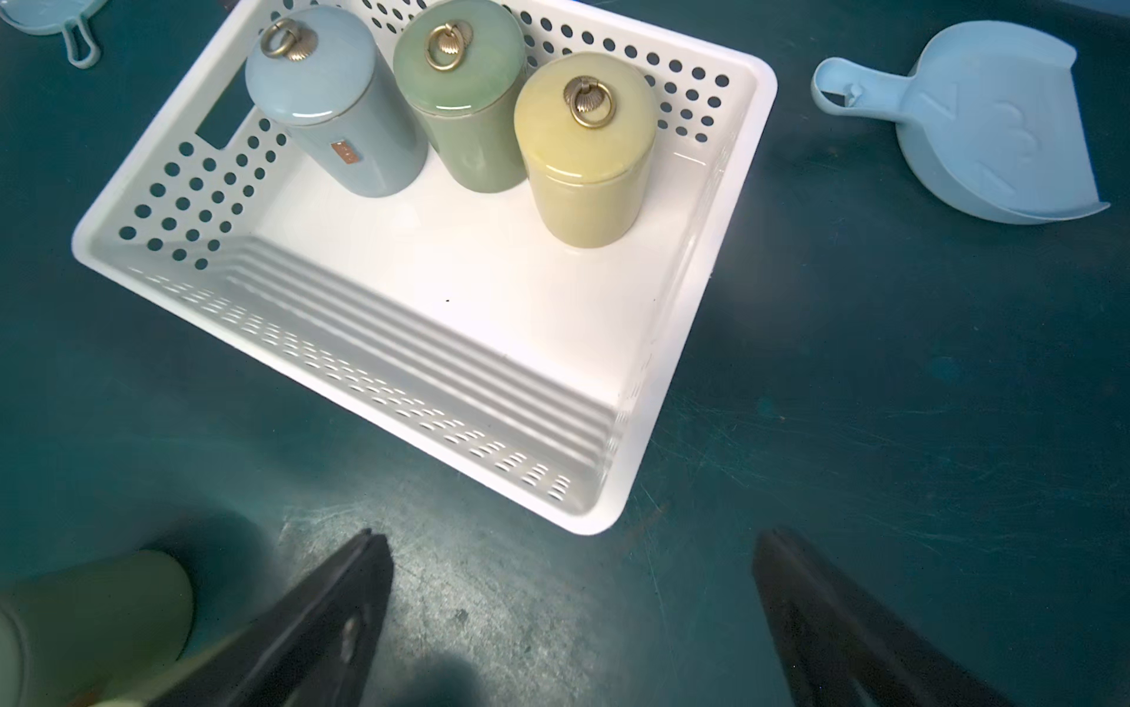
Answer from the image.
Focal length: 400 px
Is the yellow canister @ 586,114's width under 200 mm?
Yes.
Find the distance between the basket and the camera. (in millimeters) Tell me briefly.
About 285 mm.
